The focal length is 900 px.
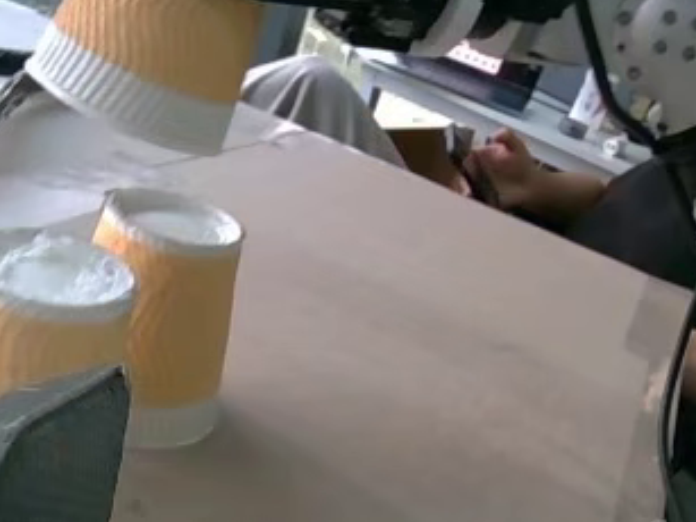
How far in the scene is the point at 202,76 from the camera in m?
0.323

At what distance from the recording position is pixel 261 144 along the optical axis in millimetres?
763

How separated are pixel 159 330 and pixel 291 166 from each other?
42.0 centimetres

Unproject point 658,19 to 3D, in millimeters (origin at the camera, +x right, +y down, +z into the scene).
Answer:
(129, -100, 377)

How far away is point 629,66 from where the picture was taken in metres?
0.390

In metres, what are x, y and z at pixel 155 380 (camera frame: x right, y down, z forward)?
(-0.068, 0.042, 0.317)

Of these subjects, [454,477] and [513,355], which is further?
[513,355]

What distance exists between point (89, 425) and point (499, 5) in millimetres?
314

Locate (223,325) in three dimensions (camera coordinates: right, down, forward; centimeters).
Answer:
(-4.6, 2.4, 33.6)

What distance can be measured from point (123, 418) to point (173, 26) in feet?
0.771

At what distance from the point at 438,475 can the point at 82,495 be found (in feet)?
0.993

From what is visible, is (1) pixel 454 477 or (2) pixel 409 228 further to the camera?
(2) pixel 409 228

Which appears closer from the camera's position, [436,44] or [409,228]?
[436,44]

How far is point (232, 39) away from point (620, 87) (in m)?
0.177

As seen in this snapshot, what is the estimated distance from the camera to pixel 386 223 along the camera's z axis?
2.172 ft

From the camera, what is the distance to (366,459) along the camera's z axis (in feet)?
1.206

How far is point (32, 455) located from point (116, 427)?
0.024 meters

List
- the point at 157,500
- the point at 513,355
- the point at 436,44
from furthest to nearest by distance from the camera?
the point at 513,355
the point at 436,44
the point at 157,500

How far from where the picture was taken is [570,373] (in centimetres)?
51.6

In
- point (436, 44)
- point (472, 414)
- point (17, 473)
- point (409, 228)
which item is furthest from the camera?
point (409, 228)

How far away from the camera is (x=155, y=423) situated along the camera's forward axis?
12.75 inches

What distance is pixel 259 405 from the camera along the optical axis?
38.0 cm

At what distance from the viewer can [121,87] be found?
12.45 inches
